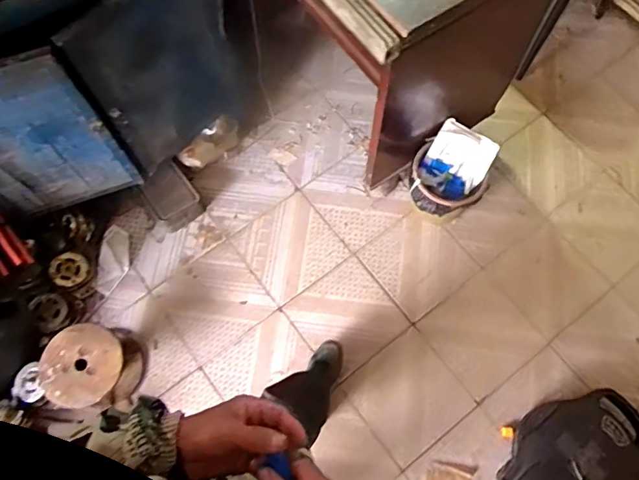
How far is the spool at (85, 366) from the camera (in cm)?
136.2
